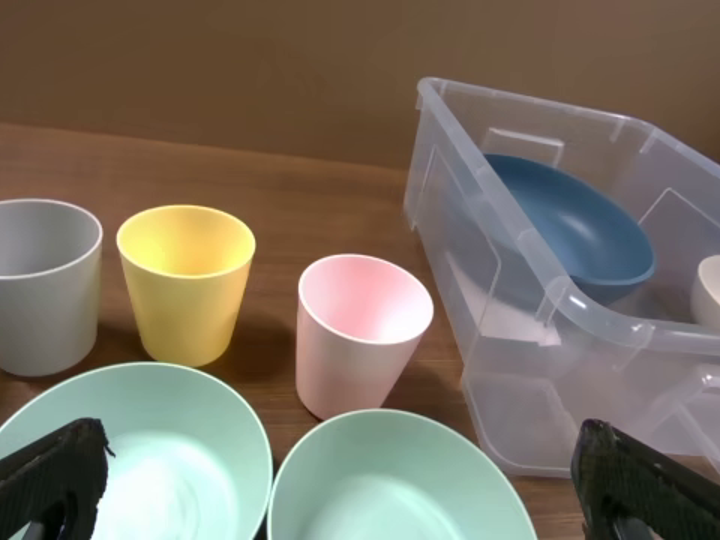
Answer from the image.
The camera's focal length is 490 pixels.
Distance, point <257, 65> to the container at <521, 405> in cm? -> 44.5
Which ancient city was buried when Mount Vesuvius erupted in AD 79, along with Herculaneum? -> The Roman city of Pompeii was buried in that eruption.
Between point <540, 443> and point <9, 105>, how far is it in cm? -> 60.3
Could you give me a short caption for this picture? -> Colourful cups and dishes sit on a wooden surface beside a clear plastic bin.
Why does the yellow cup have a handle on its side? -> It doesn't; the yellow cup has no handle.
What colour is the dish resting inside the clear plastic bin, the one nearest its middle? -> It is a dark, muted blue.
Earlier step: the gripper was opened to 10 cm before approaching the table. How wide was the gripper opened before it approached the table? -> 10 cm
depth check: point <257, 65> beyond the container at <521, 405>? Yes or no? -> yes
